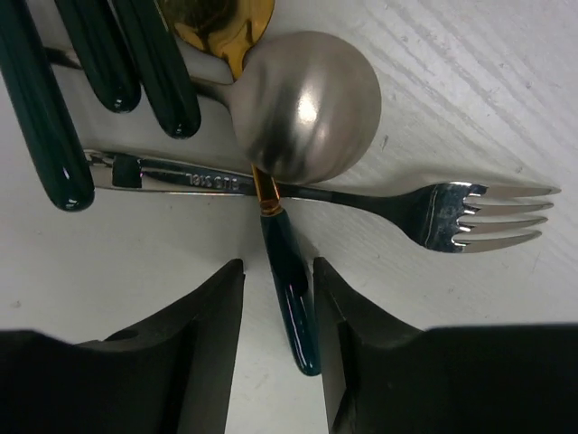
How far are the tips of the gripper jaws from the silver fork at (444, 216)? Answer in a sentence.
The distance separating the silver fork at (444, 216) from the fingertips is 67 mm.
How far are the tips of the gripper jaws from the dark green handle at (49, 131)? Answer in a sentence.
The distance separating the dark green handle at (49, 131) from the fingertips is 92 mm.
